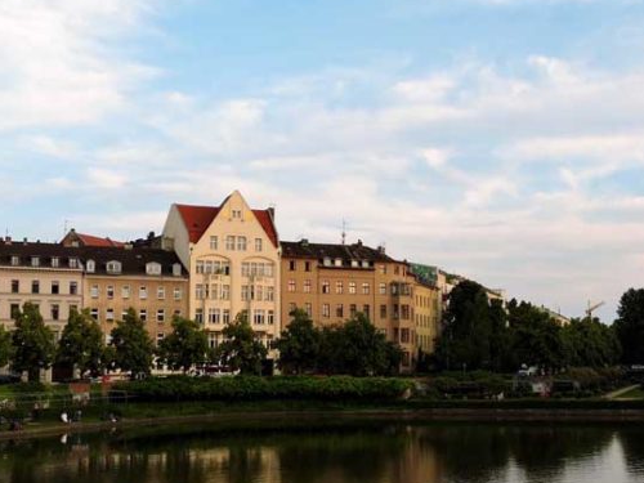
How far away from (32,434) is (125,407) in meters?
12.4

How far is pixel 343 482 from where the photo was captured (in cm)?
4621

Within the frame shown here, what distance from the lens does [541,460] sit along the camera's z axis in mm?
54637

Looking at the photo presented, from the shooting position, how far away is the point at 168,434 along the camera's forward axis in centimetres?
7364

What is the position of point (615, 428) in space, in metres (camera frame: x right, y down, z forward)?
(25.82, 16.48, 75.67)

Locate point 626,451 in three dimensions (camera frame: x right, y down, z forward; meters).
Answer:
(20.90, 14.43, 58.78)

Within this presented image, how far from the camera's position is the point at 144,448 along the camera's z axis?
63.4 metres

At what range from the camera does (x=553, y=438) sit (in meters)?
68.3

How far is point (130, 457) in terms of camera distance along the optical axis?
191 feet

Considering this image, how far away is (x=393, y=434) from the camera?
242 feet

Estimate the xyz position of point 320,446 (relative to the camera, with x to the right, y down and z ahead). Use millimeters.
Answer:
(-87, 15146, 65143)

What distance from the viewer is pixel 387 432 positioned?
75957mm

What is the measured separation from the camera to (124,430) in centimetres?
7508
